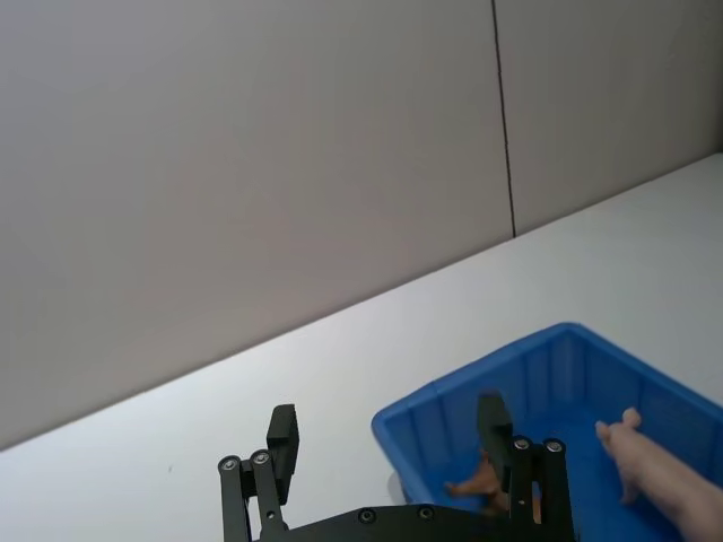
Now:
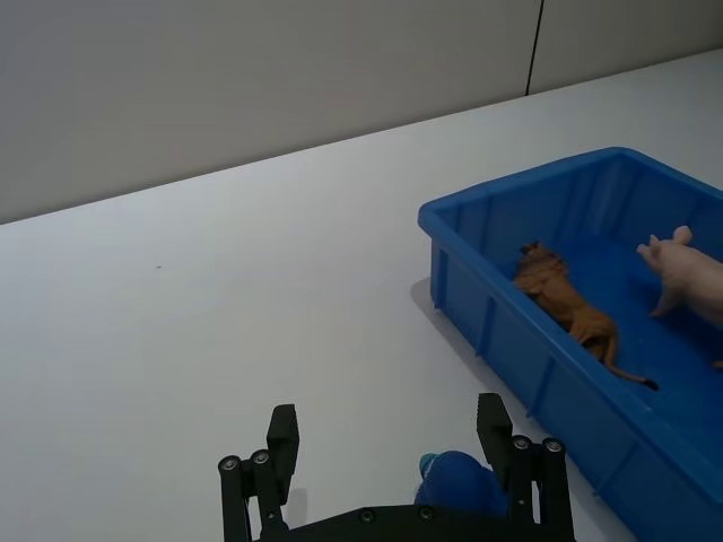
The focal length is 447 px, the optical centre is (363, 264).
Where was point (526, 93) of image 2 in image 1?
[514, 234]
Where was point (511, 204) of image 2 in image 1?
[463, 398]
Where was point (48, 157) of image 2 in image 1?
[87, 369]
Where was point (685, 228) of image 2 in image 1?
[632, 411]
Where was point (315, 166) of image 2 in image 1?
[313, 344]
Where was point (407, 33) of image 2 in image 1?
[385, 212]
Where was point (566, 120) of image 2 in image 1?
[549, 262]
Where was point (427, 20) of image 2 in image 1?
[402, 199]
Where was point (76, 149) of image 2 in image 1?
[109, 359]
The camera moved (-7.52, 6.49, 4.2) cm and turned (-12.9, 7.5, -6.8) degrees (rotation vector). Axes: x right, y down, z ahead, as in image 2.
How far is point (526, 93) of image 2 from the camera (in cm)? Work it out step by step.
Match in image 1: (514, 234)
Lens distortion: small
Corrected for the turn = (514, 234) rotated by (12.9, -7.5, 6.8) degrees = (464, 148)
Disparity in x = 464 - 526 = -62 px
Pixels from centre = 464 - 363 = 101 px
Depth = (focal length * move right - pixels from centre * move ahead) / disparity = (447 * (-7.52) - 101 * 4.2) / (-62) = (-3361.44 - 424.2) / (-62) = -3785.64 / (-62) = 61.1 cm
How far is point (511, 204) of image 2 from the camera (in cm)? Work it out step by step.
Match in image 1: (463, 398)
Lens distortion: small
Corrected for the turn = (463, 398) rotated by (12.9, -7.5, 6.8) degrees = (390, 299)
Disparity in x = 390 - 511 = -121 px
Pixels from centre = 390 - 363 = 27 px
Depth = (focal length * move right - pixels from centre * move ahead) / disparity = (447 * (-7.52) - 27 * 4.2) / (-121) = (-3361.44 - 113.4) / (-121) = -3474.84 / (-121) = 28.7 cm
